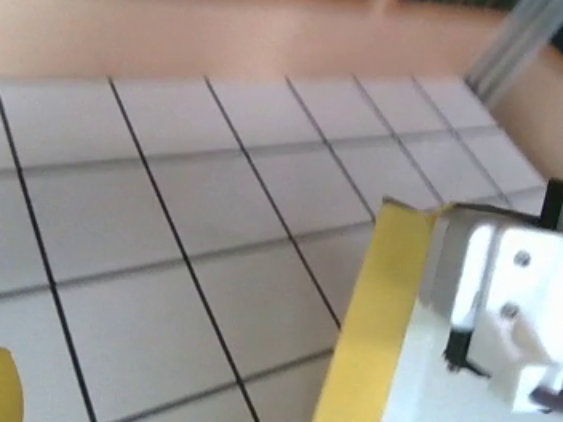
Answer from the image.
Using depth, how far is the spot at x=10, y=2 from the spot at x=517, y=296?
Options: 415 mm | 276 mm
415 mm
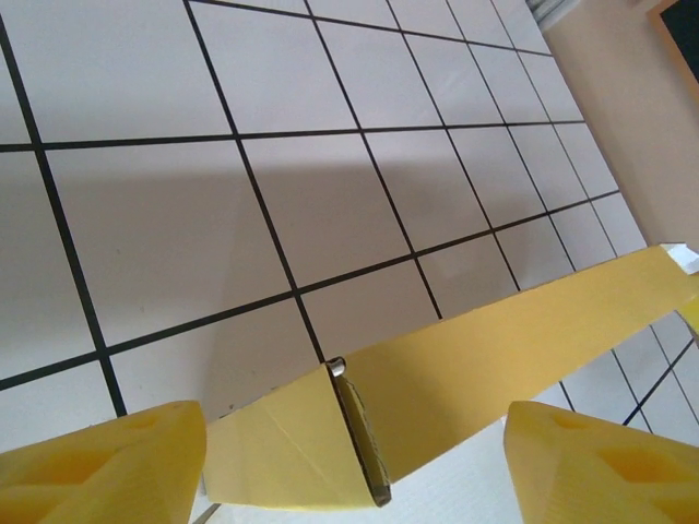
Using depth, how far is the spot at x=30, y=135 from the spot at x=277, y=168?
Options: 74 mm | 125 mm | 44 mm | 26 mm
125 mm
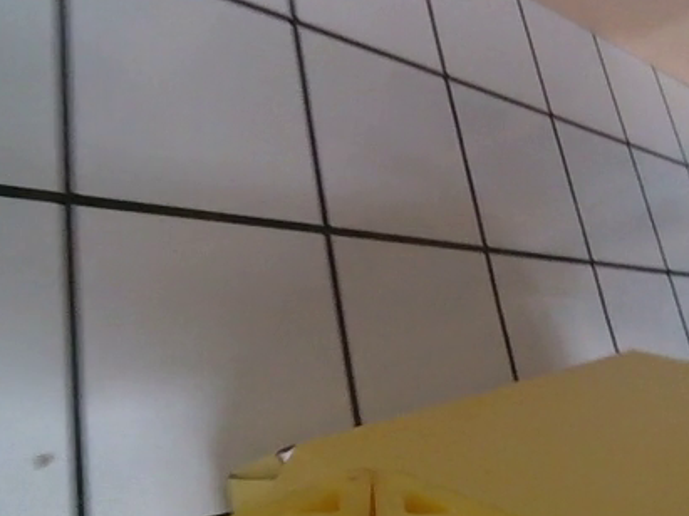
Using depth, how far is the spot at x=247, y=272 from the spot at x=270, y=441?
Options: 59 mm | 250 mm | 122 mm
59 mm
